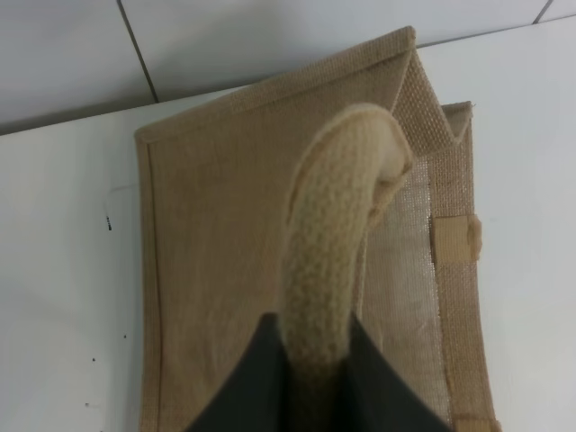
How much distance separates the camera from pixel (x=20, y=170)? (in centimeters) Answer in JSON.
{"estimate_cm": 50.2}

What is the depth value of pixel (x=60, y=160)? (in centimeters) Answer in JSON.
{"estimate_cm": 50.7}

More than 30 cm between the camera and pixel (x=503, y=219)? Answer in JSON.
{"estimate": true}

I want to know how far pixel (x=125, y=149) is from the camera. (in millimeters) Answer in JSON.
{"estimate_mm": 512}

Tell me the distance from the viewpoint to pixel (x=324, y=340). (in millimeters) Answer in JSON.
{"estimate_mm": 92}

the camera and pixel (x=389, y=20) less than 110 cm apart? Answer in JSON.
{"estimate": true}

